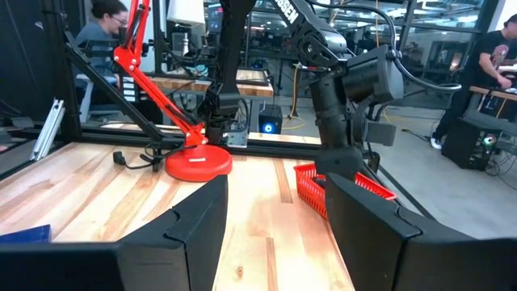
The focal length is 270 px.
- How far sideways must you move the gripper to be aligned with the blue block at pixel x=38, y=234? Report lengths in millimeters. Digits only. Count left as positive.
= 296
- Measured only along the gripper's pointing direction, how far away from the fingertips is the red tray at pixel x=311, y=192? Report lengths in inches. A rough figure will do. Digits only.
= 12
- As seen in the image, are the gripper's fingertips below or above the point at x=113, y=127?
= below
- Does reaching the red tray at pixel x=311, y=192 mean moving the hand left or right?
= right
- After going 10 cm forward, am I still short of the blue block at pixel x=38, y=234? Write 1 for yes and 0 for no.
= 1
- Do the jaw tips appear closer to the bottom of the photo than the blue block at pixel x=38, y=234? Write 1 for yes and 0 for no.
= 0
